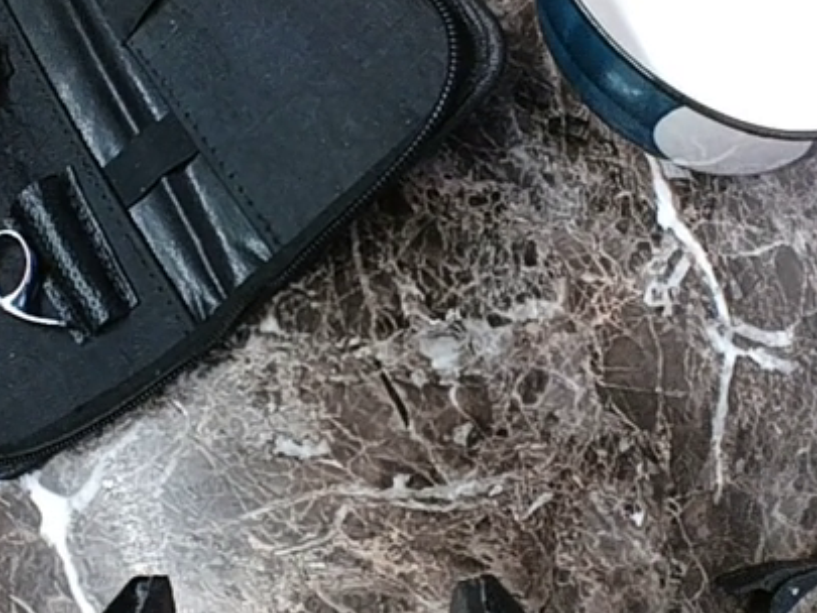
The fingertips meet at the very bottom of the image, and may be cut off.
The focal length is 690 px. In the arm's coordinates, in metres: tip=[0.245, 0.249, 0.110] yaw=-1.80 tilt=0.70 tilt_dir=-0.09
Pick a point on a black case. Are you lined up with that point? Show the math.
Black case: pixel (164, 67)
Where the gripper would land if lowered vertically: (354, 523)
Gap right in the image ≈ -0.057 m
Gap up in the image ≈ 0.140 m
Image right, in the arm's axes = (cos(yaw), sin(yaw)) = (cos(-1.80), sin(-1.80)) = (-0.227, -0.974)
Image up, in the arm's axes = (-sin(yaw), cos(yaw)) = (0.974, -0.227)
Move = gap right × image right + gap up × image up = -0.057 × (-0.227, -0.974) + 0.140 × (0.974, -0.227) = (0.149, 0.024) m
Goal = tip + move = (0.245, 0.249) + (0.149, 0.024) = (0.394, 0.273) m
Distance to move = √(0.149² + 0.024²) = 0.151 m
Lined up (within 0.02 m)? 0.151 ≥ 0.02, so no
